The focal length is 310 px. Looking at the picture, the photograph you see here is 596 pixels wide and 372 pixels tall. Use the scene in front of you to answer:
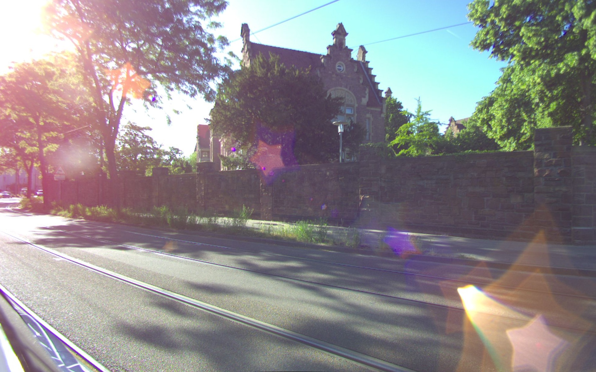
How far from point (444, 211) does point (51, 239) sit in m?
12.4

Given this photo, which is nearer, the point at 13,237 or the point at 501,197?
the point at 501,197

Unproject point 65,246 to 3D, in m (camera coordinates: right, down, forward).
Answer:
(-6.33, 1.68, 8.62)

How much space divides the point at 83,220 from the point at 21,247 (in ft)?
31.5

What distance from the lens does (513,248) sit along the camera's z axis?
7.02 m

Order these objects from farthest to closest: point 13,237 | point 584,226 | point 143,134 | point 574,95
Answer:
point 143,134 > point 574,95 > point 13,237 > point 584,226

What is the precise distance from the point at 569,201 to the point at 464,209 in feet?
7.30

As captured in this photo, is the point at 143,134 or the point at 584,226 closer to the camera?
the point at 584,226

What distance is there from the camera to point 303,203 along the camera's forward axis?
1225cm

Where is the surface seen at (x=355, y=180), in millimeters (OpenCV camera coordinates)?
(2195, -134, 10854)

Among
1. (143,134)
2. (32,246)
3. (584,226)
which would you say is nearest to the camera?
(584,226)

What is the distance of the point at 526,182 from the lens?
786 centimetres

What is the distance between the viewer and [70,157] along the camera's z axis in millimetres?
38846

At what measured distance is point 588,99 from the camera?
45.8ft

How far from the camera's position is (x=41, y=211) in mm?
23029

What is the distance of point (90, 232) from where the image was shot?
39.0 feet

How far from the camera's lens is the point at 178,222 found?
1151 cm

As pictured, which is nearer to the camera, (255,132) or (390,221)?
(390,221)

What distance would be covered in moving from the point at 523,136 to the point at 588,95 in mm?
2899

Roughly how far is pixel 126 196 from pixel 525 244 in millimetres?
22856

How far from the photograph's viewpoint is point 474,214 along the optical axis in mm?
8559

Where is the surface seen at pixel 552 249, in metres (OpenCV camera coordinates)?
(5.67, 1.37, 6.79)

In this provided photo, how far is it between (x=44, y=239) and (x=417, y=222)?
12.0 m
